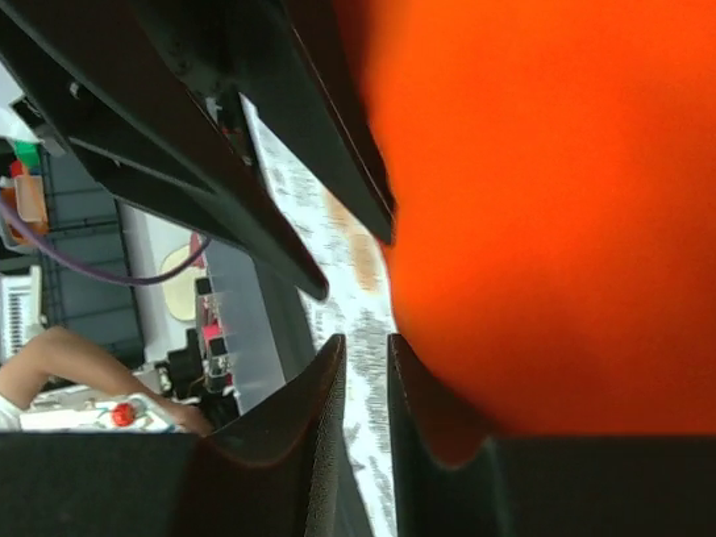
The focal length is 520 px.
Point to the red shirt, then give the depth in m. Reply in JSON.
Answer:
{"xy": [581, 179], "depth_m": 0.087}

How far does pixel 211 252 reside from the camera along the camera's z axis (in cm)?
77.7

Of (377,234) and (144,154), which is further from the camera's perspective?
(377,234)

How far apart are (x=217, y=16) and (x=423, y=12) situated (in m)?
0.066

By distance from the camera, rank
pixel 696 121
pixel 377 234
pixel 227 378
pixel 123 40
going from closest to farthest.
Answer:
1. pixel 696 121
2. pixel 123 40
3. pixel 377 234
4. pixel 227 378

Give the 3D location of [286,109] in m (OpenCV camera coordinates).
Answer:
(-0.021, -0.046, 0.151)

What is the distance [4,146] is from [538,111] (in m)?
3.078

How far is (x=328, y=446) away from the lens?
88 mm

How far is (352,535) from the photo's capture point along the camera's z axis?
0.347 m

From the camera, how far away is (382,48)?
13.2 cm

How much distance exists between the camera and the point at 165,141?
11.3cm

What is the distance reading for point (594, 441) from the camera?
0.033 m

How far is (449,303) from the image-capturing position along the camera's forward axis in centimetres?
11.6

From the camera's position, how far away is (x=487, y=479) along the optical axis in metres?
0.035

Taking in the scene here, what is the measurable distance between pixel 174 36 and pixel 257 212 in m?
0.061

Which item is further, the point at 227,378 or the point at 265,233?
the point at 227,378

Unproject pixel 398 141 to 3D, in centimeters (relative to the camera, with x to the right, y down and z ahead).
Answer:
(1.0, -3.2, 13.1)

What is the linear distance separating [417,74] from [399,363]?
0.067 metres
